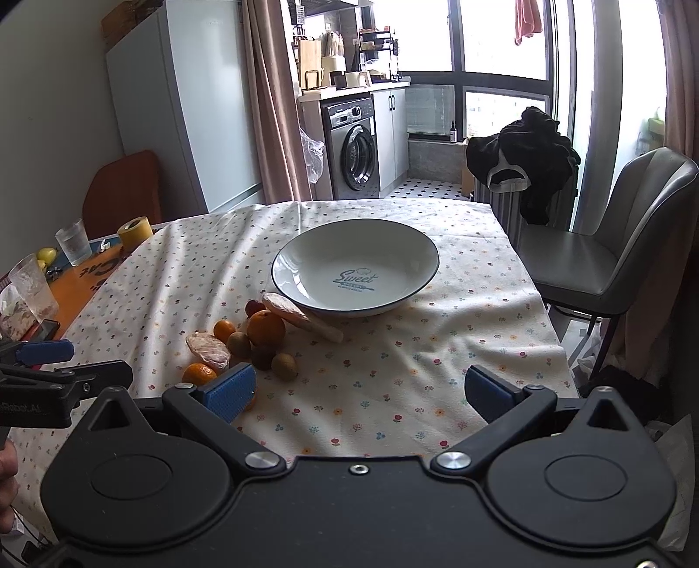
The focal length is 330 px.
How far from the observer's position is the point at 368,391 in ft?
0.967

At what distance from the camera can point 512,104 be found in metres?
2.245

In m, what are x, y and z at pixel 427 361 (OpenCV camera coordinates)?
(0.068, 0.073, 0.315)

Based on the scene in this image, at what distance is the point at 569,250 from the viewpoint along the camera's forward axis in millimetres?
1007

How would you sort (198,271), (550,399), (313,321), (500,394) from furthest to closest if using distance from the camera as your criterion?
(198,271)
(313,321)
(500,394)
(550,399)

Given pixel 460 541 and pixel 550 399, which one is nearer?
pixel 460 541

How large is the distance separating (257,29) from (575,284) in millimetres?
1546

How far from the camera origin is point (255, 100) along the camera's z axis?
116.0 cm

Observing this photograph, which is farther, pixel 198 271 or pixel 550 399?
pixel 198 271

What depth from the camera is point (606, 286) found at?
77.9cm

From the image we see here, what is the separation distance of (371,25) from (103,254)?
115.84 inches

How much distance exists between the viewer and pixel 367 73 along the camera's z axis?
190.6 centimetres

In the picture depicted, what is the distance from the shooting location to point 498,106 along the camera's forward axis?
7.605ft

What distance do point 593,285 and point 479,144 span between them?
0.713 meters

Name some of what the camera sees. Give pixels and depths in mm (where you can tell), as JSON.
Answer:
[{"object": "phone", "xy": [44, 330]}, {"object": "grey chair", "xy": [612, 262]}, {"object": "empty white plate", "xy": [393, 258], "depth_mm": 450}, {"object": "wrapped pink fruit segment", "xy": [208, 346], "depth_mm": 315}]

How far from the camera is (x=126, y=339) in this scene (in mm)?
370

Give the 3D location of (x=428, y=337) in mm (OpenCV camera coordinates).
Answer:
(74, 52, 341)

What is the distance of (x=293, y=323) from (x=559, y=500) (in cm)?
32.9
